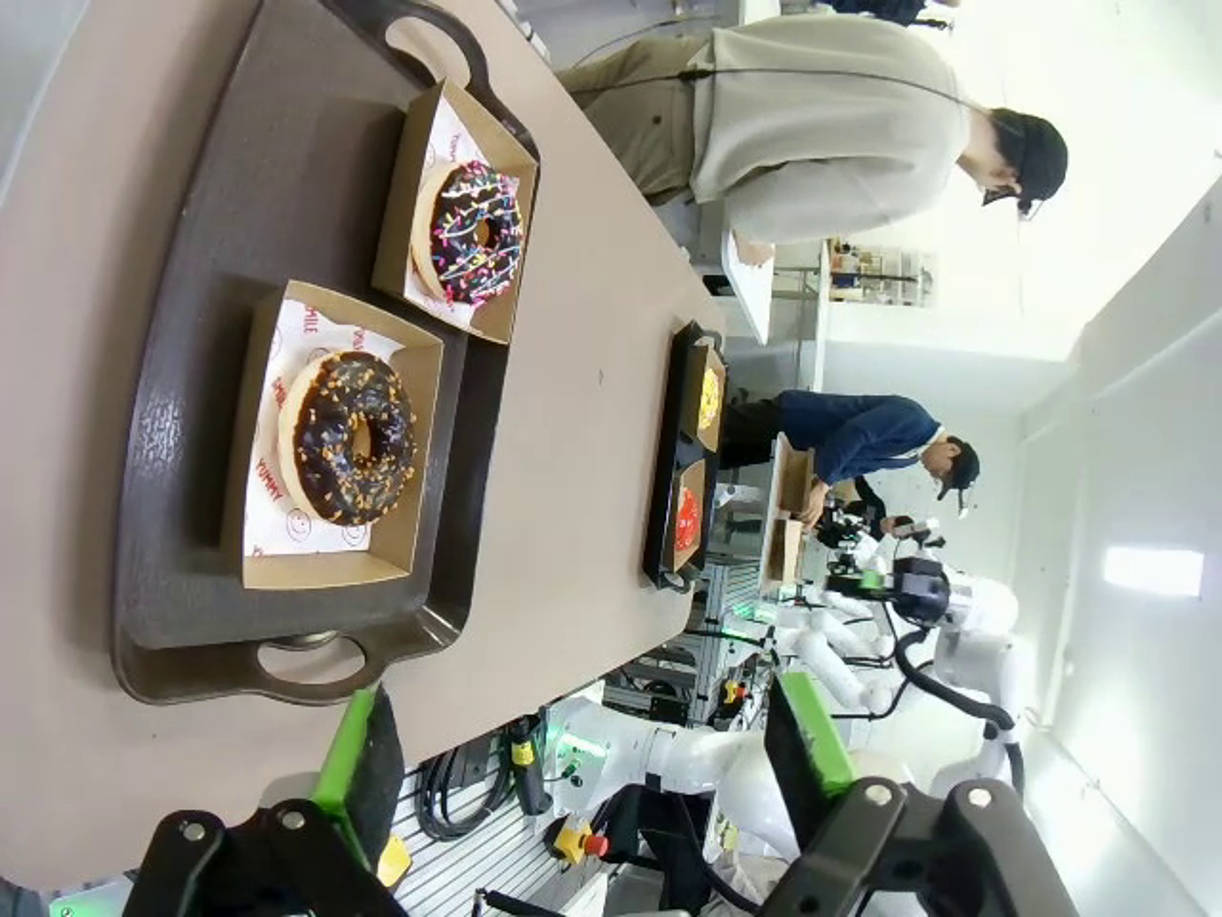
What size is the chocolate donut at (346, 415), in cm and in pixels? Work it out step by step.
True size ~ 9.0 cm
Opposite edges: (346, 352), (346, 524)
Size in pixels = 524 - 352 = 172 px
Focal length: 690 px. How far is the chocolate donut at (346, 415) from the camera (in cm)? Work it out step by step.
Depth = focal length * true size / size in pixels = 690 * 9.0 / 172 = 36.1 cm
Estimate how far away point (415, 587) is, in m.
0.474
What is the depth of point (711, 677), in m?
2.679
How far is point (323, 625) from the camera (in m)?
0.390
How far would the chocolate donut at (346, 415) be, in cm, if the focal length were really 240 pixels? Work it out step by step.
Depth = focal length * true size / size in pixels = 240 * 9.0 / 172 = 12.6 cm
